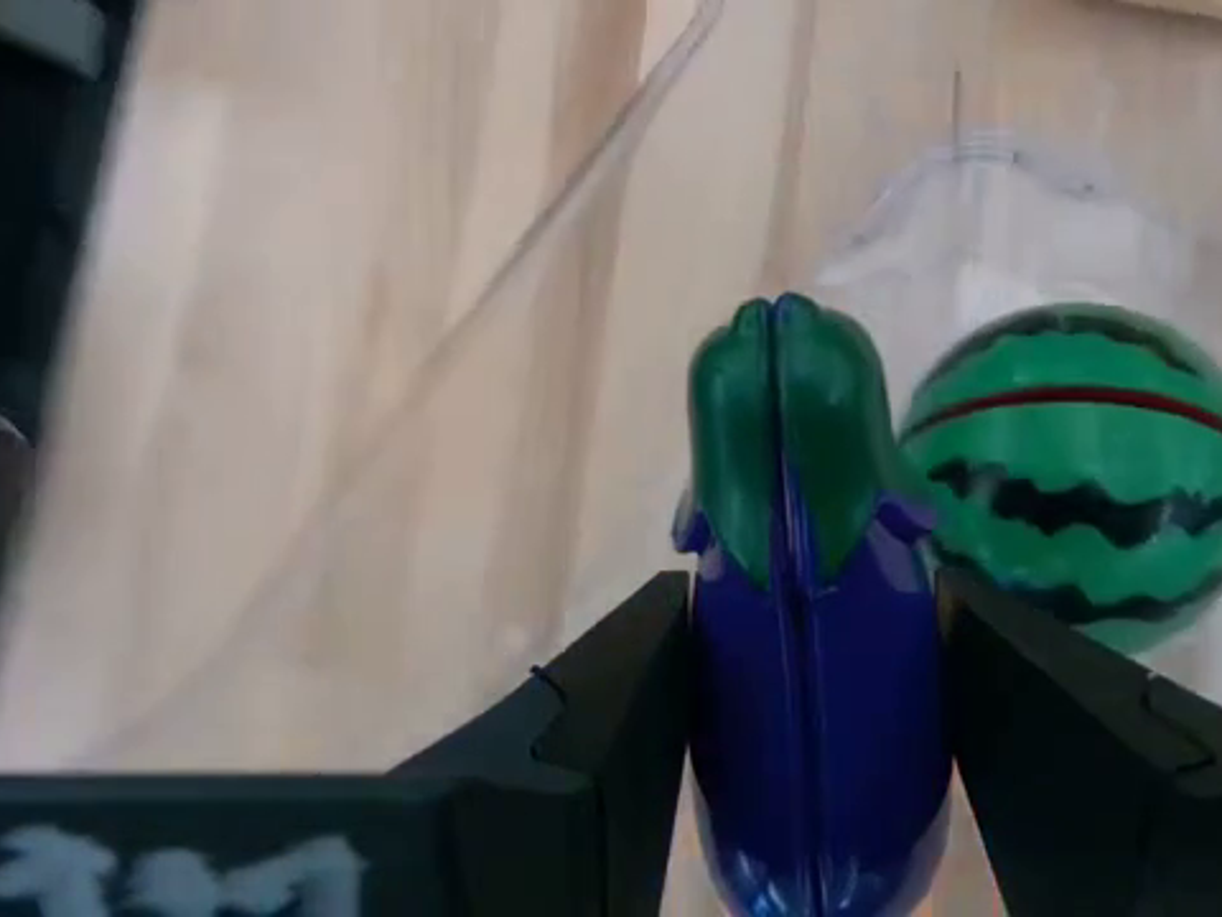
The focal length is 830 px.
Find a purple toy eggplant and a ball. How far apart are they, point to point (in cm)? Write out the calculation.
Purple toy eggplant: at (815, 742), depth ≈ 8.2 cm
Ball: at (1080, 441), depth ≈ 12.1 cm
Gap in the image plane ≈ 5.3 cm
Depth gap = 12.1 - 8.2 = 3.9 cm
Total distance = sqrt(gap in the image plane^2 + depth gap^2) = sqrt(5.3^2 + 3.9^2) = 6.6 cm
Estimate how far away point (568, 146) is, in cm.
22.4
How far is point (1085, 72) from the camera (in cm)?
19.5
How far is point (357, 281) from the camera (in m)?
0.232
